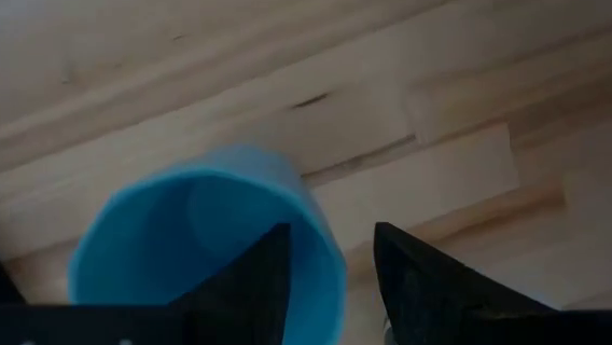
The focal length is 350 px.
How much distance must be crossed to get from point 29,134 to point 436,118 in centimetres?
22.2

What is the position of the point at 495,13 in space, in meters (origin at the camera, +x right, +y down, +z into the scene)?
(0.099, -0.083, 0.182)

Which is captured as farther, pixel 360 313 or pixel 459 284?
pixel 360 313

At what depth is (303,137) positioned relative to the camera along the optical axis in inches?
7.65

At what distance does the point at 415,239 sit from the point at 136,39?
0.546 feet

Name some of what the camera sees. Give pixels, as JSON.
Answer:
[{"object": "blue cup", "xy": [206, 251]}]

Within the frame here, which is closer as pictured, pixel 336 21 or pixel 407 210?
pixel 336 21

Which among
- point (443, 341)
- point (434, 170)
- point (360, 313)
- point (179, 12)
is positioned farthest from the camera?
point (360, 313)

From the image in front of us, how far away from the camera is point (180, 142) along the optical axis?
0.191m

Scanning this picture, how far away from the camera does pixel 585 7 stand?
7.20 inches

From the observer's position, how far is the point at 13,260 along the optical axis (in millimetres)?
200

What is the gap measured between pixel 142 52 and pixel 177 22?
0.024 metres

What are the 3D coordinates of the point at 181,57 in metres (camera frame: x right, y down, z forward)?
(-0.064, -0.059, 0.180)

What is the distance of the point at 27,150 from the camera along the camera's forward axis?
188mm

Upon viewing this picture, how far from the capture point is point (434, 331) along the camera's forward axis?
6.8 centimetres

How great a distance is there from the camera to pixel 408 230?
0.699 feet

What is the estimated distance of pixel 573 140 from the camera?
202 mm

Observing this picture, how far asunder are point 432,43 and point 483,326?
165mm
